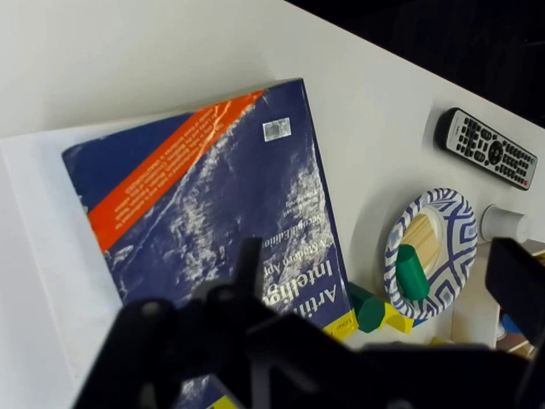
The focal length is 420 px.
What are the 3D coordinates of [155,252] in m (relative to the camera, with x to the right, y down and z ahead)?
(-0.076, 0.031, 0.277)

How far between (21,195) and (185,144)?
96mm

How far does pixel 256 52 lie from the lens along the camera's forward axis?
346 millimetres

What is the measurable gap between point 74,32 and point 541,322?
303mm

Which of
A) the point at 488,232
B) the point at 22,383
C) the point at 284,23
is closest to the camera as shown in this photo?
the point at 22,383

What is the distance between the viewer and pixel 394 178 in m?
0.454

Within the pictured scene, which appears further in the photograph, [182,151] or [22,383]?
[22,383]

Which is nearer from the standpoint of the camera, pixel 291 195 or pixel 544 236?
pixel 291 195

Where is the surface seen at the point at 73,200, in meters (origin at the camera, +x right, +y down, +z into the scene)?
(-0.114, -0.002, 0.245)

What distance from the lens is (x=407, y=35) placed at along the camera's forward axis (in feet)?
4.545

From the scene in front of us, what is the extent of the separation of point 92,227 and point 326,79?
244mm

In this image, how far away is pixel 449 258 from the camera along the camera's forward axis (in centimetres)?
50.7

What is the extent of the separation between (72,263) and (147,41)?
6.39 inches

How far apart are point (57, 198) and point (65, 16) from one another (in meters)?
0.124

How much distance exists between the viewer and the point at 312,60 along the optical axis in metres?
0.374

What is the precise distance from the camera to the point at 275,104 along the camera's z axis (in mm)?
311

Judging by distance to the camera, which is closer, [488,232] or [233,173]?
[233,173]

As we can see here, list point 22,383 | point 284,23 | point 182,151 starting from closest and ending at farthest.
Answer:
point 182,151 < point 22,383 < point 284,23

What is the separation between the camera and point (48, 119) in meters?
0.282

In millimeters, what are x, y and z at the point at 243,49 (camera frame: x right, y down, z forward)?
(-23, -126, 340)

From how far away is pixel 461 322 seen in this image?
1.792 ft

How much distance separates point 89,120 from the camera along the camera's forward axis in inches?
11.59

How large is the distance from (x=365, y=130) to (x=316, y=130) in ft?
0.205
